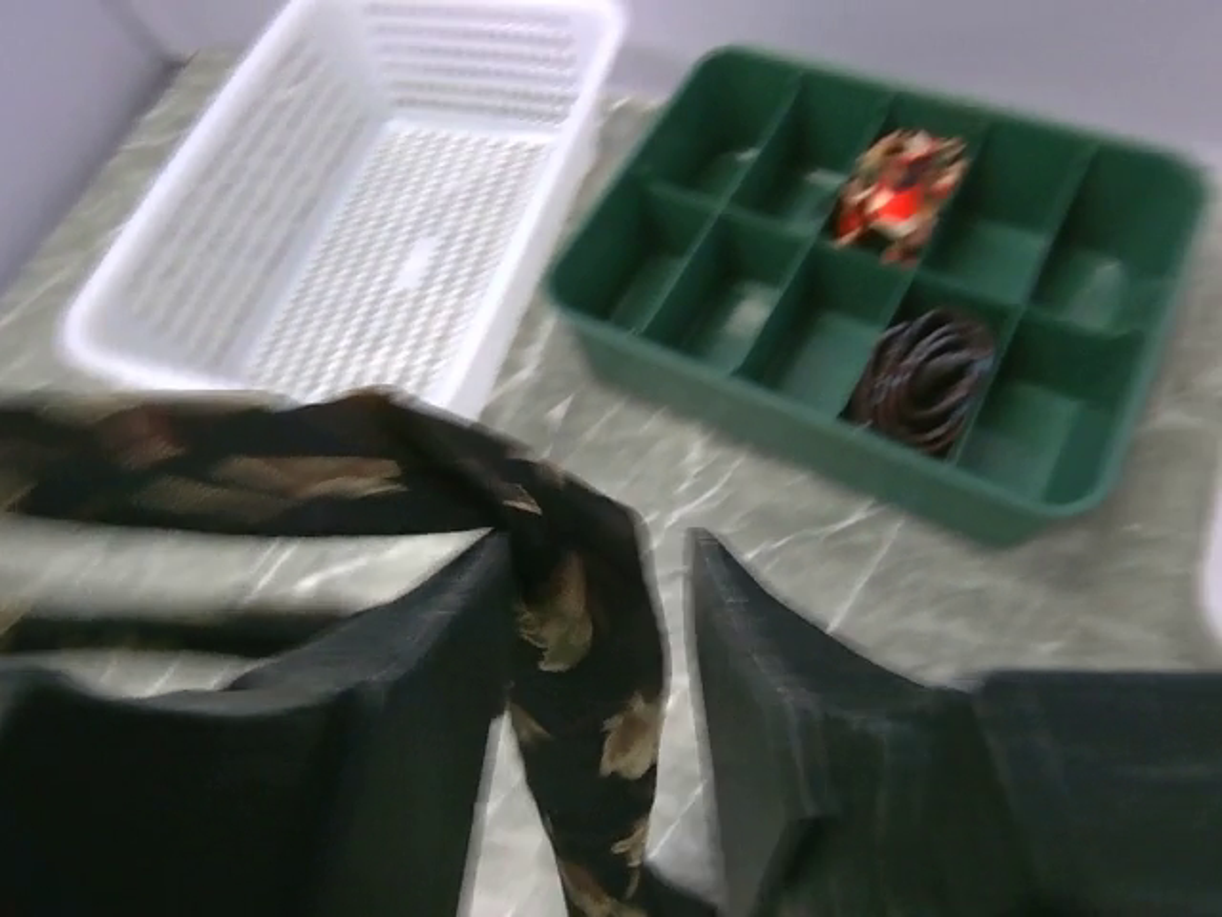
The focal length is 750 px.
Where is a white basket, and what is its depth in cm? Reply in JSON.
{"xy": [350, 228], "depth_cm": 57.9}
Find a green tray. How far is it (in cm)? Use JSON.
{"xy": [707, 295], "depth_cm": 48.9}
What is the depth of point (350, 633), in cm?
9.2
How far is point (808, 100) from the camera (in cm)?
48.8
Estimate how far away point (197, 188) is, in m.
0.49
